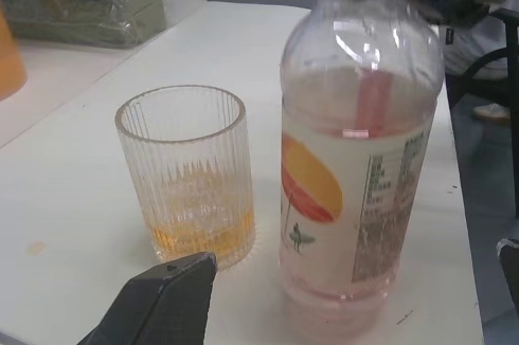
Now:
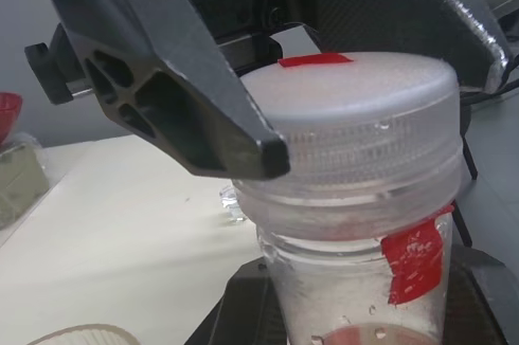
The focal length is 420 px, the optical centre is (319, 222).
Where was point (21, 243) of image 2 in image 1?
[140, 63]
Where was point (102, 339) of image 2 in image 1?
[217, 96]
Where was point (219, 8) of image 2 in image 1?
out of view
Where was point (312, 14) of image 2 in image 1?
out of view
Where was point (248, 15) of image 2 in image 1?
out of view
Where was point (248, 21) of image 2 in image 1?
out of view
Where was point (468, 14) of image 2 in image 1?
out of view
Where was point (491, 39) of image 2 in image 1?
out of view
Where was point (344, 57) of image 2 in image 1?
out of view
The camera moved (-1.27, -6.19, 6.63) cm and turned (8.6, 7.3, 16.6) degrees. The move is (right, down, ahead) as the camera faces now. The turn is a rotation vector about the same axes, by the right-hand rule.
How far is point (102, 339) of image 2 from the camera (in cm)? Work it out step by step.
Match in image 1: (217, 96)
Lens distortion: small
Without the rotation = (217, 96) rotated by (-8.6, -7.3, -16.6) degrees = (139, 200)
Parallax in y = 200 - 339 = -139 px
Pixels from centre = 200 - 222 = -22 px
Depth = (focal length * move down - pixels from centre * move ahead) / parallax = (420 * (-6.19) - (-22) * 6.63) / (-139) = (-2599.8 - (-145.86)) / (-139) = -2453.94 / (-139) = 17.7 cm
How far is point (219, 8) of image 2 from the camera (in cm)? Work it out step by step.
Match in image 1: out of view, so can't triangulate
Estimated depth: about 9.8 cm
